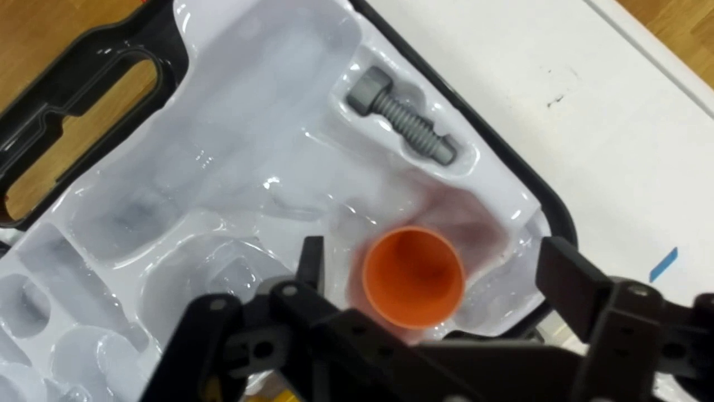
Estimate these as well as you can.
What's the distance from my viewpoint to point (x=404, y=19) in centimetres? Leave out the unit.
22.9
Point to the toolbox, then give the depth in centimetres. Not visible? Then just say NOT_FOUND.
(x=251, y=140), 21.3 centimeters
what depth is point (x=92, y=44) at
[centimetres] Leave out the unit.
18.7
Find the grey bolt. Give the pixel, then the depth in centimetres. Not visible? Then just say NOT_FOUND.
(x=399, y=114), 17.8 centimeters
